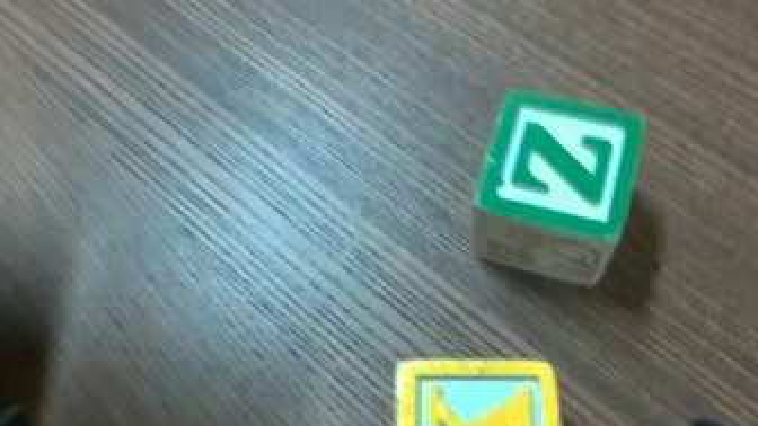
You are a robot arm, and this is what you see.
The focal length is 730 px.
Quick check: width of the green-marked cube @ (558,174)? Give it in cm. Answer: Approximately 3 centimeters.
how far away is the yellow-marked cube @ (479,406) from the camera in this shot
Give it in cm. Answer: Approximately 14 centimeters.
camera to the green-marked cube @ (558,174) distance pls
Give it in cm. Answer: Approximately 16 centimeters.
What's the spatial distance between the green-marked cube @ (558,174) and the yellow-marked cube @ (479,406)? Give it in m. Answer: Approximately 0.05 meters.
